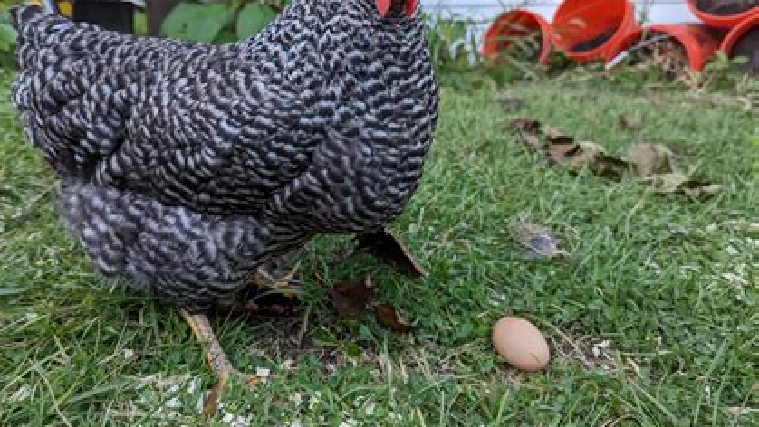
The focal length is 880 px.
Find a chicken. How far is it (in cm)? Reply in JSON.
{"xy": [238, 125], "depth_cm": 73.1}
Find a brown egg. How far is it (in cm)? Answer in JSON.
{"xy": [520, 344], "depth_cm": 77.4}
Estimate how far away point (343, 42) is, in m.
0.725
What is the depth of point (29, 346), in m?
0.788
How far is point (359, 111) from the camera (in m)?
0.723
